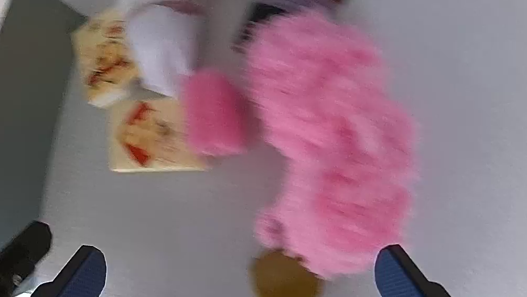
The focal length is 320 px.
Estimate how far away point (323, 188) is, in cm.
14.4
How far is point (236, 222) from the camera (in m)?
0.228
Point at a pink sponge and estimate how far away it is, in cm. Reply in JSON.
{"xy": [214, 104], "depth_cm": 16.4}
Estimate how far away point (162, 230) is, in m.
0.239
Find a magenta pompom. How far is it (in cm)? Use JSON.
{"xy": [315, 73], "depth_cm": 14.1}
